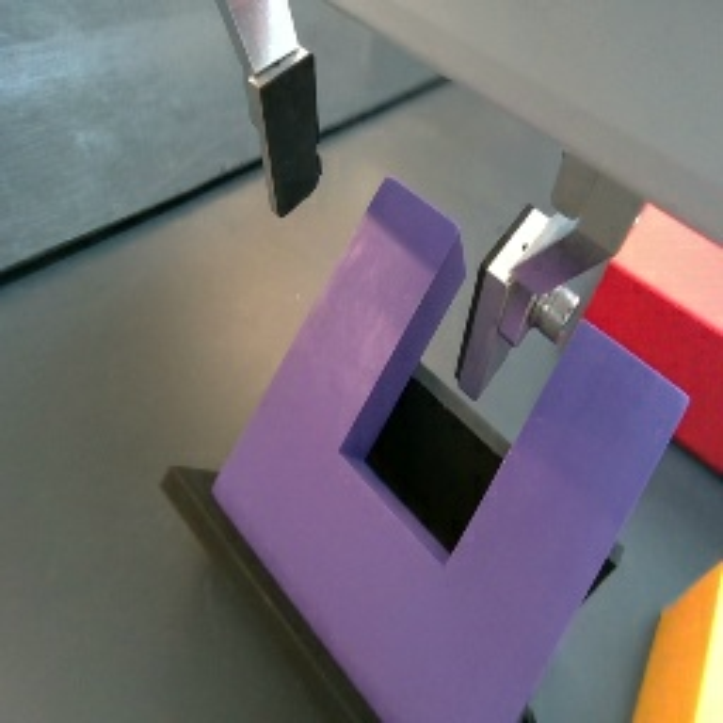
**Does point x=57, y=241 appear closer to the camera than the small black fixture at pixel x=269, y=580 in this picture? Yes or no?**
No.

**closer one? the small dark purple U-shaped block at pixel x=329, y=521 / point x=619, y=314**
The small dark purple U-shaped block at pixel x=329, y=521.

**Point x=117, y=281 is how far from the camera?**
23.6 cm.

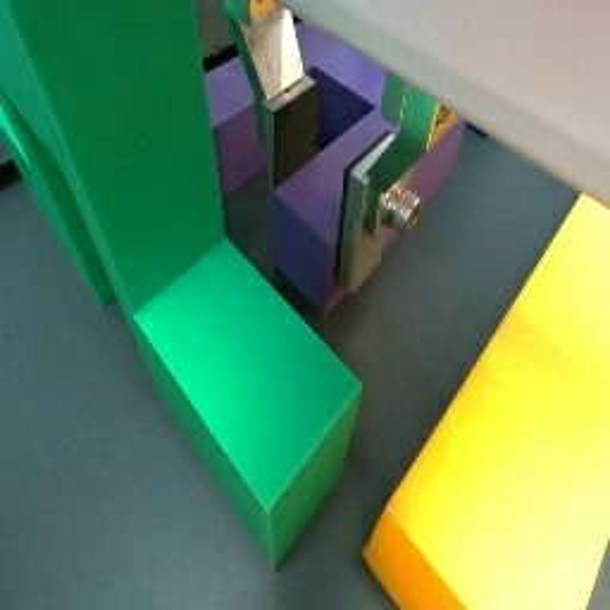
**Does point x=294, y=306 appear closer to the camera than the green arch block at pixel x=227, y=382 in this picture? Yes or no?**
No.

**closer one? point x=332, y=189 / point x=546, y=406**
Point x=546, y=406.

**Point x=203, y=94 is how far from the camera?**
8.0 cm.

